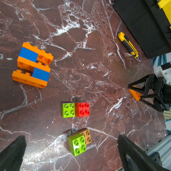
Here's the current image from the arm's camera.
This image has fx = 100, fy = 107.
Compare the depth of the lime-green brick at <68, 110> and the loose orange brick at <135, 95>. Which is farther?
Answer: The loose orange brick
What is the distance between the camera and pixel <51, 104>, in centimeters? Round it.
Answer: 22 cm
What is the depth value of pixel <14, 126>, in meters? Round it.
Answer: 0.17 m
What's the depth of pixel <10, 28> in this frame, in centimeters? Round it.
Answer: 19 cm
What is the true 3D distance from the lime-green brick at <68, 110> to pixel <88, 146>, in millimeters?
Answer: 113 mm
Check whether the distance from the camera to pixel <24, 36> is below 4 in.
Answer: No
